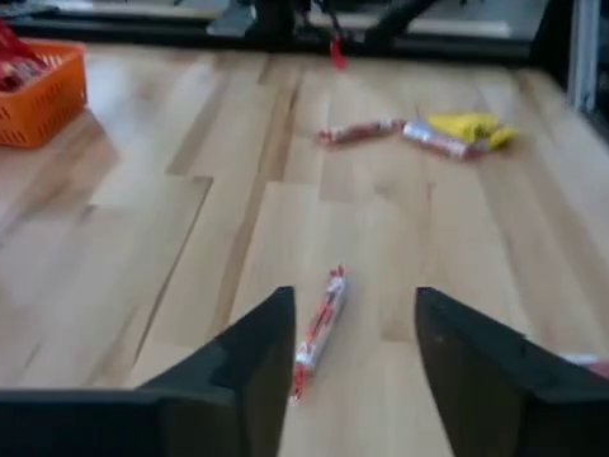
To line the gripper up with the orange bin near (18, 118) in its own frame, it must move 1.2 inches up.
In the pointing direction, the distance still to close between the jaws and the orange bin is 9.7 inches.
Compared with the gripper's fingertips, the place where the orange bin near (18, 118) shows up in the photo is higher.
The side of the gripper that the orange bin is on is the left.
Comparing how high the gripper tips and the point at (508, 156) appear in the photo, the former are lower.
